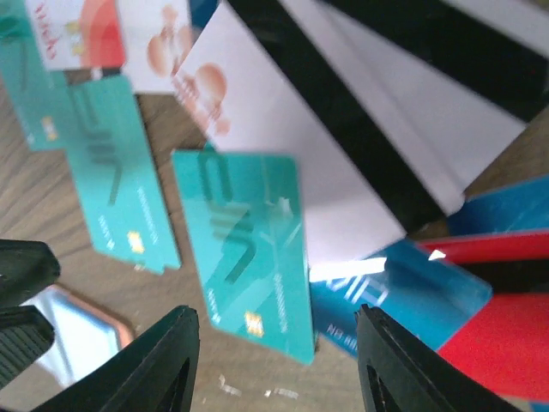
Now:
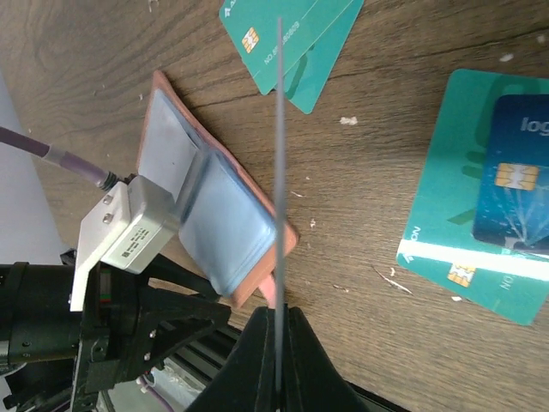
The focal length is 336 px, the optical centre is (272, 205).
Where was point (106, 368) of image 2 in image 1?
out of view
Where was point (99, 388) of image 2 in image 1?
out of view
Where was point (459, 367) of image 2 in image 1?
out of view
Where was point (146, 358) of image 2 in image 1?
out of view
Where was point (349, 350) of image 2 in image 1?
out of view
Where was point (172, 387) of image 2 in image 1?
out of view
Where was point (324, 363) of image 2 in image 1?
on the gripper
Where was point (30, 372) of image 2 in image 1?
out of view
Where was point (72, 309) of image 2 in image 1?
out of view
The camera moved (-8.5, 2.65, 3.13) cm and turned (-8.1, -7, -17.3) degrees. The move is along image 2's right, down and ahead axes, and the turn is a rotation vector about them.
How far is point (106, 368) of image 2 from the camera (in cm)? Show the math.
In image 1: out of view, so can't triangulate
Depth ≈ 18.8 cm
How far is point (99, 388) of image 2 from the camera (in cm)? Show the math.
In image 1: out of view, so can't triangulate
Depth ≈ 19.1 cm
